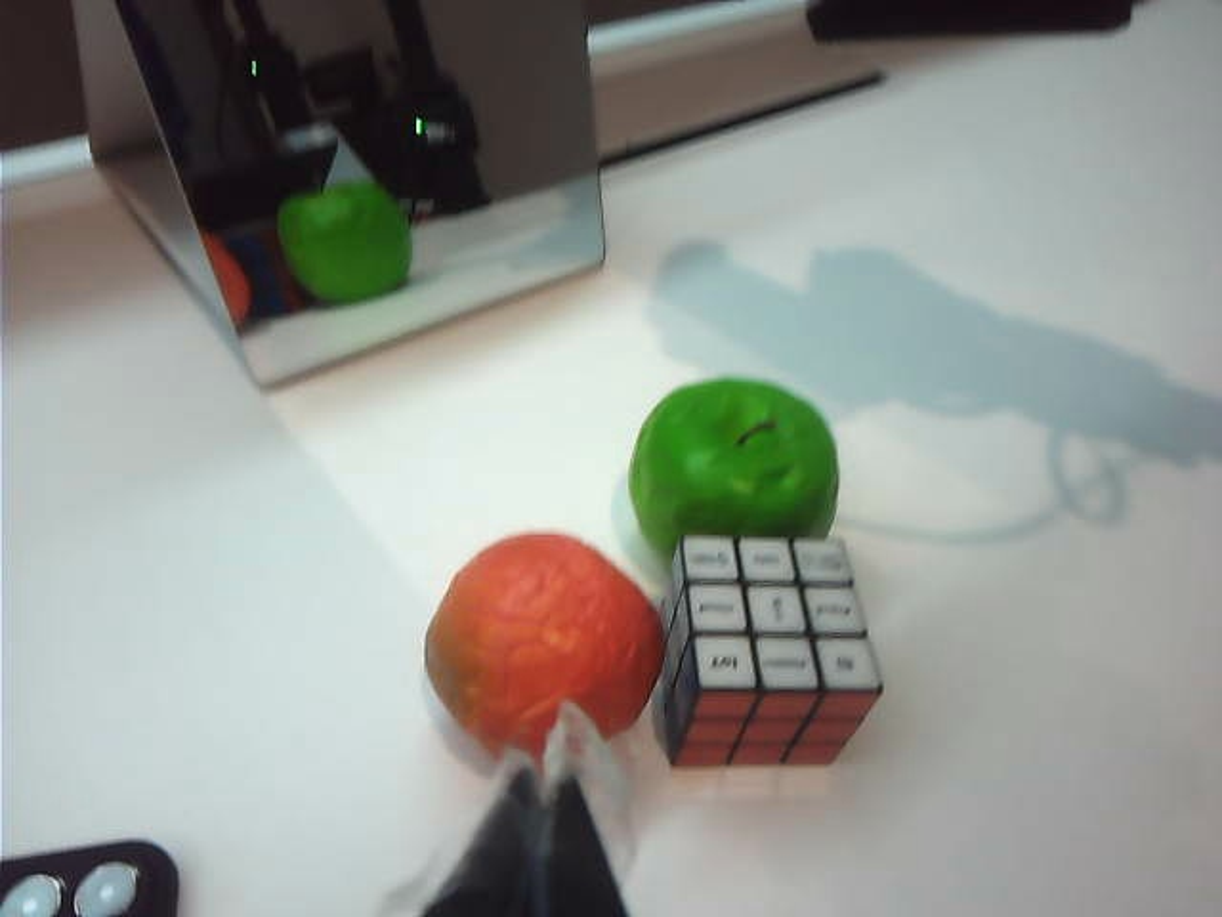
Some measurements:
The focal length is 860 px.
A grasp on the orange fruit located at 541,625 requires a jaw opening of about 6.8 cm.
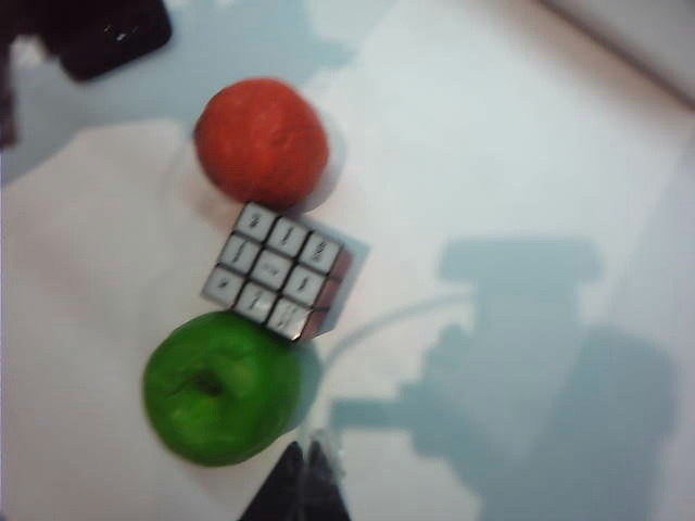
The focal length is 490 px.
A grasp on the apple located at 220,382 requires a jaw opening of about 7.8 cm.
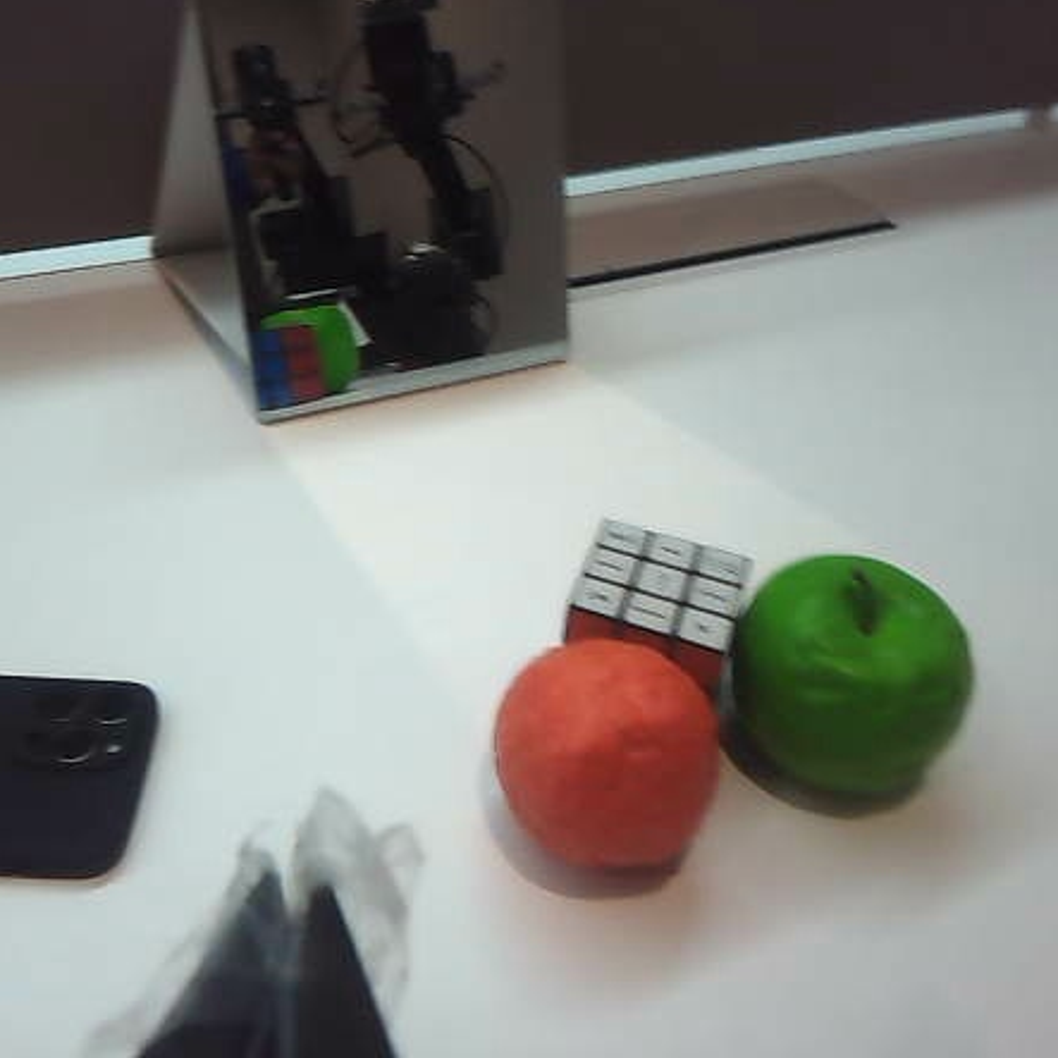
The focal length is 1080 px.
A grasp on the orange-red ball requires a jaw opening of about 6.8 cm.
